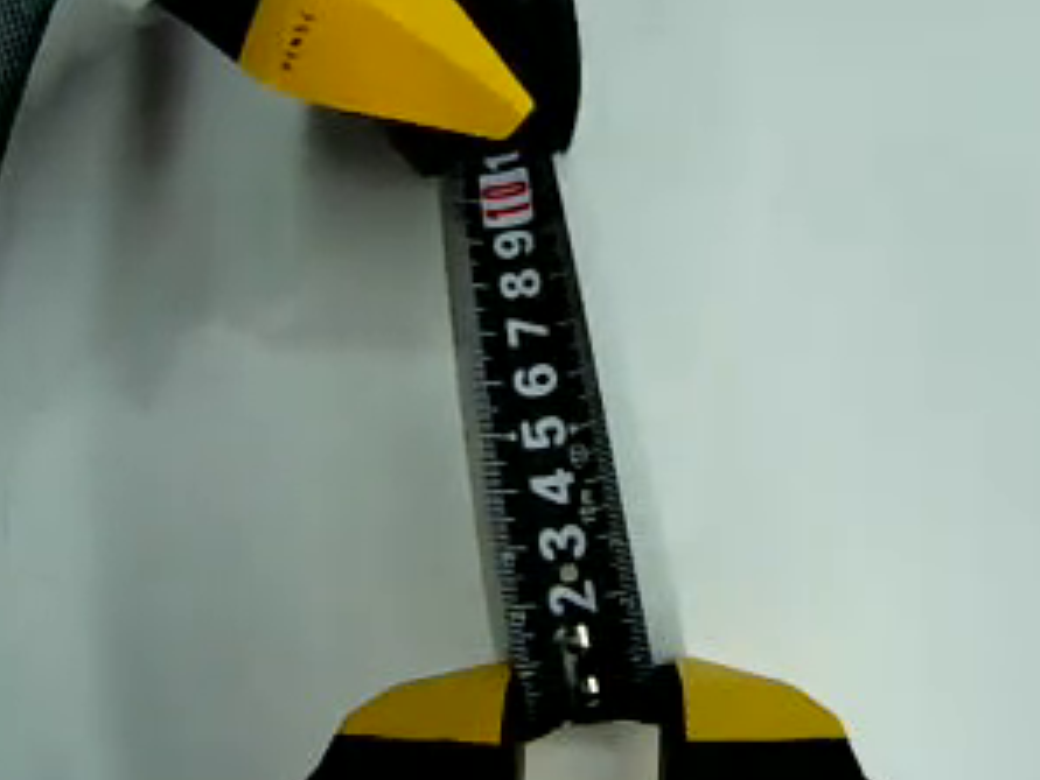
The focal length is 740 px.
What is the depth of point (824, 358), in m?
0.150
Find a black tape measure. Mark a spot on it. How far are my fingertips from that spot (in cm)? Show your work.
Where the fingertips would meet: pixel (615, 631), depth: about 12.5 cm
Black tape measure: pixel (551, 498), depth: about 11.7 cm
Forward = object depth - fingertip depth = 11.7 - 12.5 = -0.8 cm
Right of the fingertips: about -1.1 cm
Down from the fingertips: about -2.8 cm
Total distance = sqrt(forward^2 + right^2 + down^2) = sqrt((-0.8)^2 + (-1.1)^2 + (-2.8)^2) = 3.1 cm
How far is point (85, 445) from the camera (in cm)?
15.1
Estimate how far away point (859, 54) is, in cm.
17.9
